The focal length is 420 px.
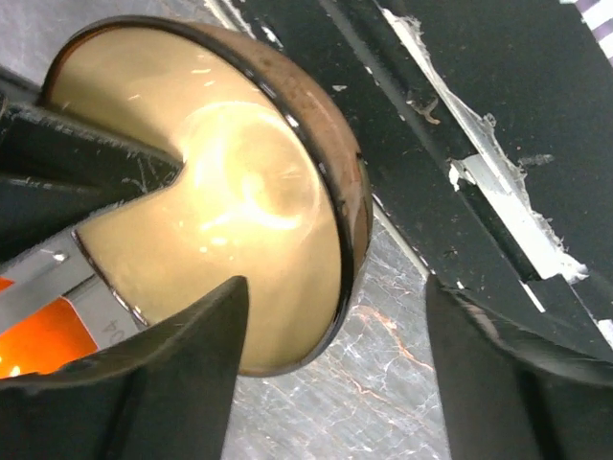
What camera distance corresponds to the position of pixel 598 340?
18.4 centimetres

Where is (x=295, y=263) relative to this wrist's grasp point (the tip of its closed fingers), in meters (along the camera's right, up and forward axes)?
(-0.015, 0.004, 0.036)

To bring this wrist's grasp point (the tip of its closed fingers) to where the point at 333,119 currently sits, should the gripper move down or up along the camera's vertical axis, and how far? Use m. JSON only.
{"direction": "up", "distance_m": 0.051}

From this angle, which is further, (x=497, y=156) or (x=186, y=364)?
(x=497, y=156)

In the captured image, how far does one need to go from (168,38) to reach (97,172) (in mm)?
66

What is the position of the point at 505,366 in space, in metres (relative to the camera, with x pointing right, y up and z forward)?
(0.039, -0.026, 0.077)

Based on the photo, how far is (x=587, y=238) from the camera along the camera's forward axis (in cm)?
16.0

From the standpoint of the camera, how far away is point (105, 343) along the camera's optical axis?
30.3 cm

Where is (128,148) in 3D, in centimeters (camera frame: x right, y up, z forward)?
(-6.9, 3.2, 16.7)

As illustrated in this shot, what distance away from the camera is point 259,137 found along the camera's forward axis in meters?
0.178

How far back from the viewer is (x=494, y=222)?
182 millimetres

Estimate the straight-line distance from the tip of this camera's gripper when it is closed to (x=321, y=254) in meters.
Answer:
0.024

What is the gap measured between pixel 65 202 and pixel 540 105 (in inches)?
7.08

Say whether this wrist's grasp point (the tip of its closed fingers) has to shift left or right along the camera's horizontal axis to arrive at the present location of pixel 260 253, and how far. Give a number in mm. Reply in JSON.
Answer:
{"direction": "left", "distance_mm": 32}

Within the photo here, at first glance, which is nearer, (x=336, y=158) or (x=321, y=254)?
(x=336, y=158)

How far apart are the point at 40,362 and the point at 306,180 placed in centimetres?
24.2

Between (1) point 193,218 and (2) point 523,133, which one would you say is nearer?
(2) point 523,133

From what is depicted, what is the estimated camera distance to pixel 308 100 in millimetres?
113

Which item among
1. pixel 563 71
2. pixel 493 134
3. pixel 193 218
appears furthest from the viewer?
pixel 193 218

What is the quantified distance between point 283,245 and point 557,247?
0.399 feet

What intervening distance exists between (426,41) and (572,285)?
123 mm

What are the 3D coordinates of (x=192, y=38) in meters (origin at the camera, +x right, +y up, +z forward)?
(-0.030, 0.050, 0.110)

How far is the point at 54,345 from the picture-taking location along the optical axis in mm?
302

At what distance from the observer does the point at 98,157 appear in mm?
160

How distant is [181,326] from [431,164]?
131 mm

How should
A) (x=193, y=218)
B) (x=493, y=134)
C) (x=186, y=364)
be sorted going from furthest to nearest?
1. (x=193, y=218)
2. (x=493, y=134)
3. (x=186, y=364)

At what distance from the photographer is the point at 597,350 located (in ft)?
0.614
